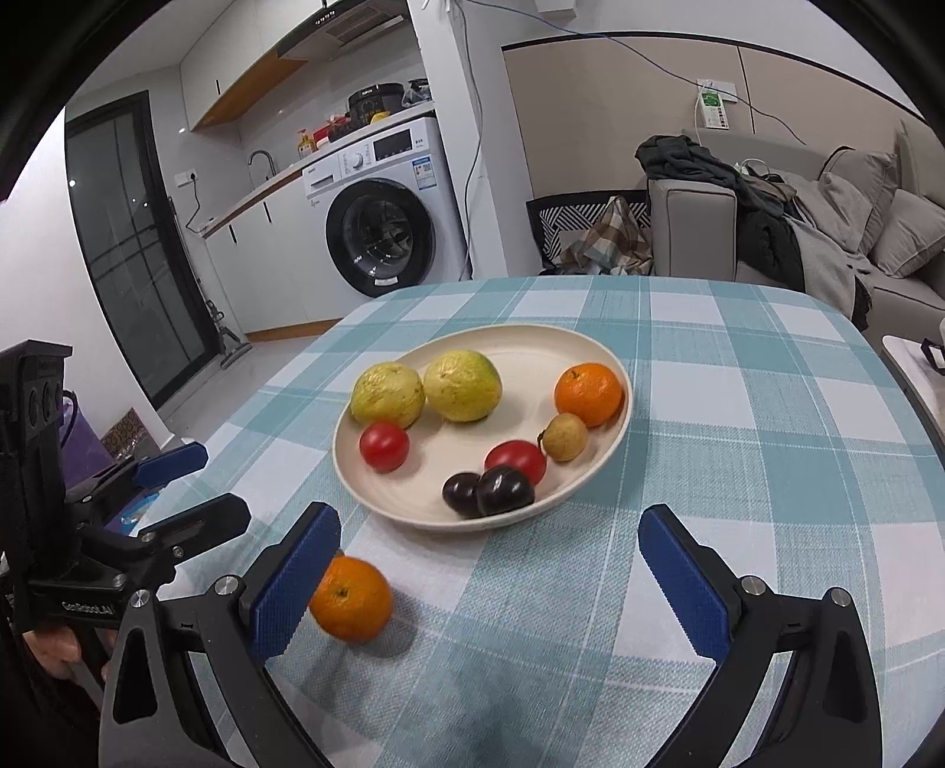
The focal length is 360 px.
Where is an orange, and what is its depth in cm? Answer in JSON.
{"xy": [352, 601], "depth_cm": 12.7}
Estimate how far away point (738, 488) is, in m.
0.161
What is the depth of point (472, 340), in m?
0.305
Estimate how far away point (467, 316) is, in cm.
40.2
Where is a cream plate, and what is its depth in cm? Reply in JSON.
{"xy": [530, 355], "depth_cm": 28.9}
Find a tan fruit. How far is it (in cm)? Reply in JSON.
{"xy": [562, 438], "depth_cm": 18.9}
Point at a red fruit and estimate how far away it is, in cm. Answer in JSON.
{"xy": [520, 454], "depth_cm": 17.9}
